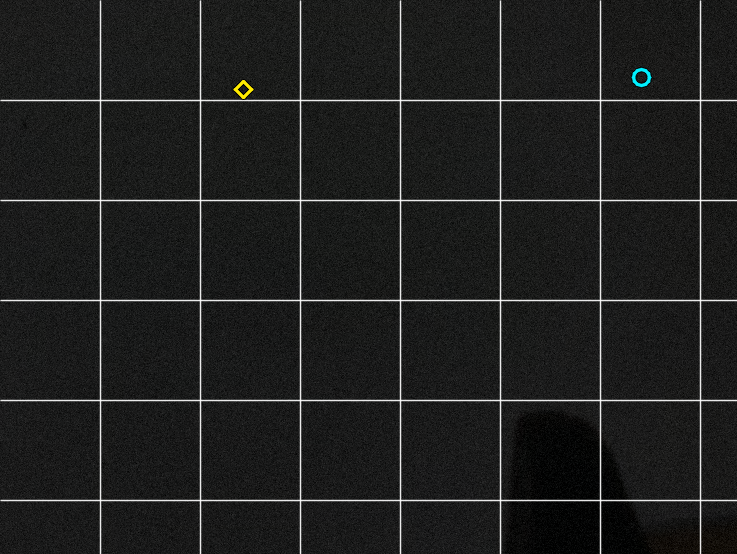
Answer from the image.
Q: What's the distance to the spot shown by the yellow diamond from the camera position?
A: 54.3 centimetres
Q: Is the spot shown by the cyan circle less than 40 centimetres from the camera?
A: no
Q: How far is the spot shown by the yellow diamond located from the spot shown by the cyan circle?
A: 18.4 centimetres
